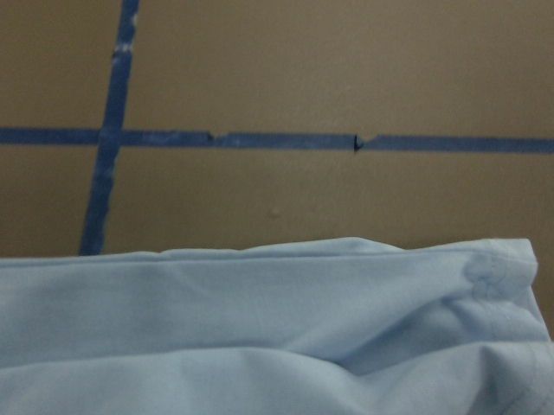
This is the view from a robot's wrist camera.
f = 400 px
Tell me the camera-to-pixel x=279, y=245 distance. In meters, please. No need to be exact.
0.18 m
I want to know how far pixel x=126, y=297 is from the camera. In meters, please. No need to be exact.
0.16 m
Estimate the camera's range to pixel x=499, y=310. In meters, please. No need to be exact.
0.18 m
